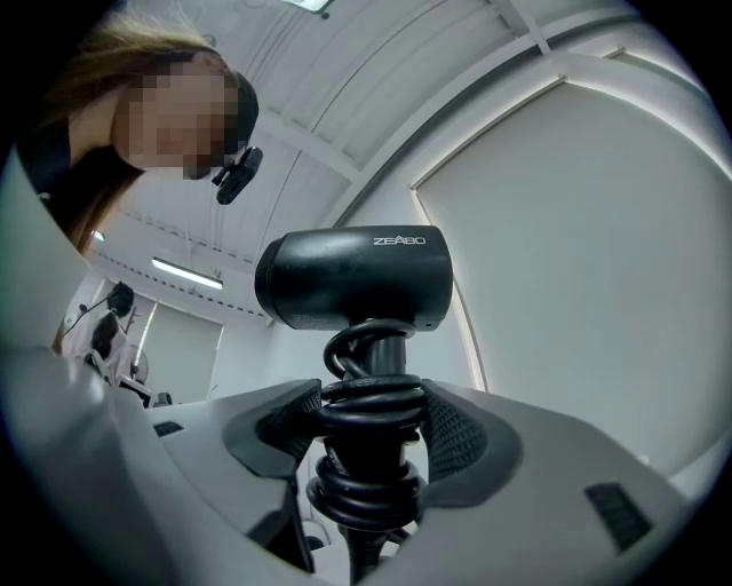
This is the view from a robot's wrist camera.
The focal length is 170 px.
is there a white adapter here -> no
